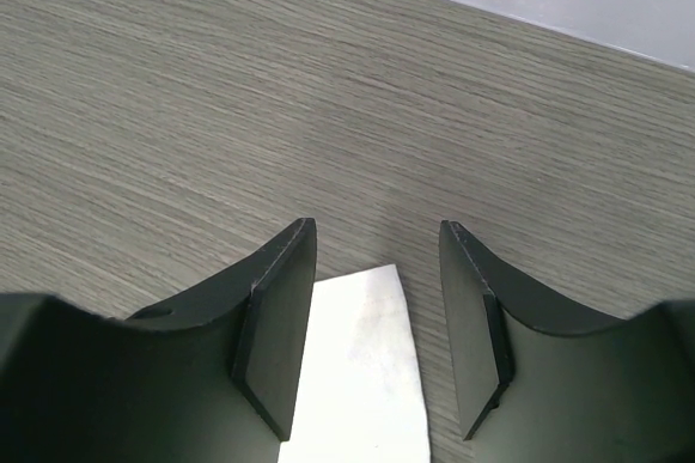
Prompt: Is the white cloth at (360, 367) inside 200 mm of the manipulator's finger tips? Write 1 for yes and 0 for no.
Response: 1

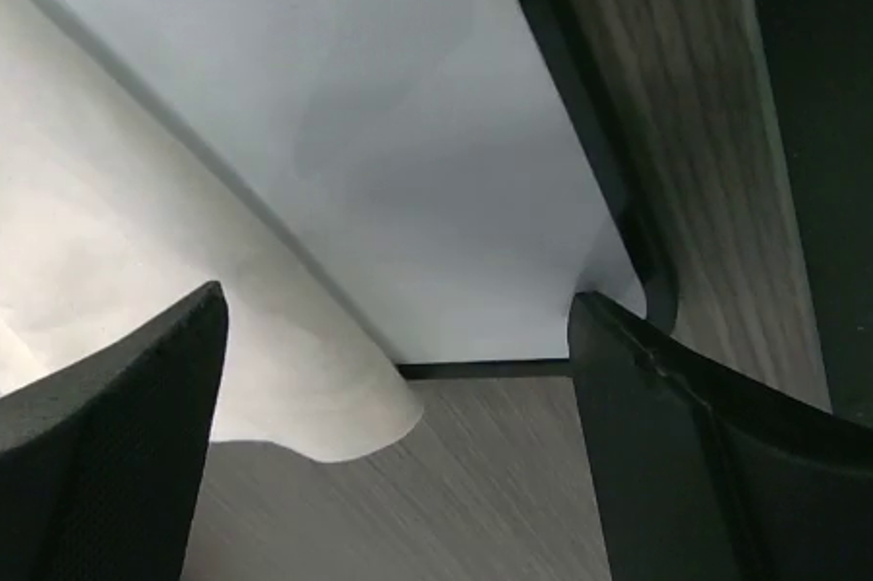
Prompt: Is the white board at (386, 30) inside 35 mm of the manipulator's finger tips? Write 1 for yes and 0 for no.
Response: 0

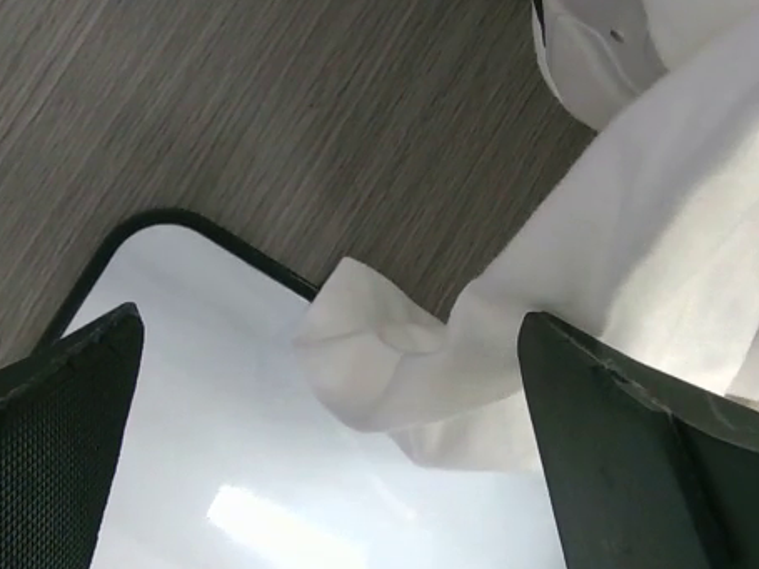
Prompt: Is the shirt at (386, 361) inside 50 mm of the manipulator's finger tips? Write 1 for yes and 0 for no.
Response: 0

